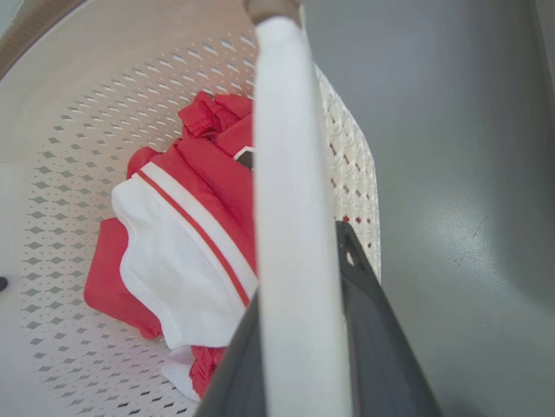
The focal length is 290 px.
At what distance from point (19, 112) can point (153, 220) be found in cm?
12.7

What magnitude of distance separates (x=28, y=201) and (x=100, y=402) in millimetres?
157

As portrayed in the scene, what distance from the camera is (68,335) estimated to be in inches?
8.98

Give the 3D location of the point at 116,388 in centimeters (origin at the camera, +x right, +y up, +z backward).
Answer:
(-11.5, -12.9, -20.9)

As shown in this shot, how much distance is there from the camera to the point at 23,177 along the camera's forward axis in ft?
0.736

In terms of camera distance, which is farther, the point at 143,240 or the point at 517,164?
the point at 517,164

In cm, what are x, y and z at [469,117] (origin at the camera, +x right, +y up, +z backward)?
(20.2, 9.6, -27.6)

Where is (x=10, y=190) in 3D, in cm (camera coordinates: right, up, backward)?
(-19.6, 1.3, -21.9)

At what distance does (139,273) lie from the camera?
17.9 cm

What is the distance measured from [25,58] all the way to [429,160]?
1.112 feet

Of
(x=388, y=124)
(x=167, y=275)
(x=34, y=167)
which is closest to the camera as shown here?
(x=167, y=275)

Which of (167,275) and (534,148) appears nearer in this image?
(167,275)

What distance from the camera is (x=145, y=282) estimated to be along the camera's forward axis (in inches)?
7.01

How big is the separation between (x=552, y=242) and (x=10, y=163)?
47.2cm

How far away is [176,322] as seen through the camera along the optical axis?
0.567 feet

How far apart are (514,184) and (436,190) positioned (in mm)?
75

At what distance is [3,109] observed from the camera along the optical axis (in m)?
0.193

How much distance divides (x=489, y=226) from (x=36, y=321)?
1.345 feet

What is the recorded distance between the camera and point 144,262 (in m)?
0.177

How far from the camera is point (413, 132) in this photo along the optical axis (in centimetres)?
30.1

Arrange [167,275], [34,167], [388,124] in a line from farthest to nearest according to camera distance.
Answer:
[388,124] → [34,167] → [167,275]

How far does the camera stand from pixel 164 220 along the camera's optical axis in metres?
0.171

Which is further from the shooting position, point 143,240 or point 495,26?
point 495,26
